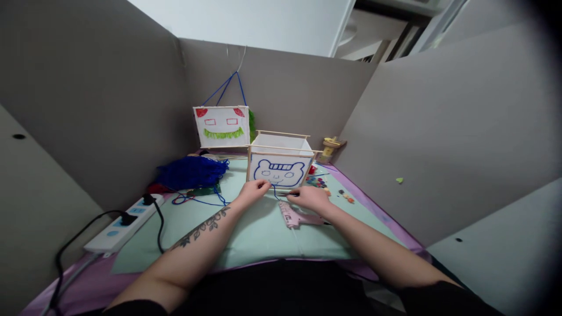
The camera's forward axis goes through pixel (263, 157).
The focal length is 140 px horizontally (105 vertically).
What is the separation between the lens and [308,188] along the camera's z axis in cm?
37.6

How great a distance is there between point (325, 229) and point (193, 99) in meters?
0.796

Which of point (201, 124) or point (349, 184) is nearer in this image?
point (201, 124)

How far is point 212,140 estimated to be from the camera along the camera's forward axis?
532mm

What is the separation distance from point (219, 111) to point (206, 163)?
0.839 feet

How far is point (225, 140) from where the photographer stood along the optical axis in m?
0.538

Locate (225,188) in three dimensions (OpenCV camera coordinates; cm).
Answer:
(-13.6, 14.6, 49.6)

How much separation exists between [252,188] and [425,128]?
2.212 feet

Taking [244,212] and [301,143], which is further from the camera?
[301,143]

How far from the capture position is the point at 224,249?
29.3 centimetres

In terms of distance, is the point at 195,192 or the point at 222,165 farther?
the point at 222,165

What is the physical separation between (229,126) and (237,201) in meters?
0.353

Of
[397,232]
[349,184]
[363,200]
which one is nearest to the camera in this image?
[397,232]

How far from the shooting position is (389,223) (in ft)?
1.400

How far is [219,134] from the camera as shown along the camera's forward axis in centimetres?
52.4

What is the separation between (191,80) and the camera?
0.570 meters

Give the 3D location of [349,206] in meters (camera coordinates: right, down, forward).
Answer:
(0.303, 0.225, 0.486)

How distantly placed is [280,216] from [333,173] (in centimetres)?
44.0

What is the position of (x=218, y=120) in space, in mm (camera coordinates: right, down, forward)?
(-163, -183, 507)

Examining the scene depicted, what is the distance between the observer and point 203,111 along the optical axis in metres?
0.490

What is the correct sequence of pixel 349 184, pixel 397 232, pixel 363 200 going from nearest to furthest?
pixel 397 232 < pixel 363 200 < pixel 349 184

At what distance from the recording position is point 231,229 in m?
0.317

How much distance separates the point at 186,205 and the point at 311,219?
0.361 meters
